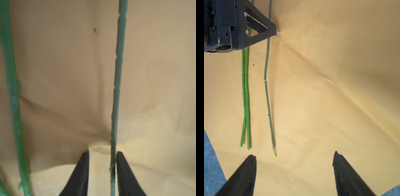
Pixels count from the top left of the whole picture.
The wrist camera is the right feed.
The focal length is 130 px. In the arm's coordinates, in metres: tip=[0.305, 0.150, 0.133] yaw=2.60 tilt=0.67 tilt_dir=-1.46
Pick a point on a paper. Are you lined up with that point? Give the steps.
Paper: pixel (349, 75)
Going straight down, the gripper lands at: (327, 125)
Gap right in the picture ≈ 0.032 m
Gap up in the picture ≈ 0.069 m
Picture right, in the arm's axes = (cos(yaw), sin(yaw)) = (cos(2.60), sin(2.60)) = (-0.857, 0.516)
Picture up, in the arm's axes = (-sin(yaw), cos(yaw)) = (-0.516, -0.857)
Move = gap right · picture right + gap up · picture up = 0.032 · (-0.857, 0.516) + 0.069 · (-0.516, -0.857) = (-0.063, -0.043) m
Target = tip + move = (0.305, 0.150) + (-0.063, -0.043) = (0.242, 0.107) m
Length of the move = √((-0.063)² + (-0.043)²) = 0.076 m
Lined up (within 0.02 m)? 0.076 ≥ 0.02, so no
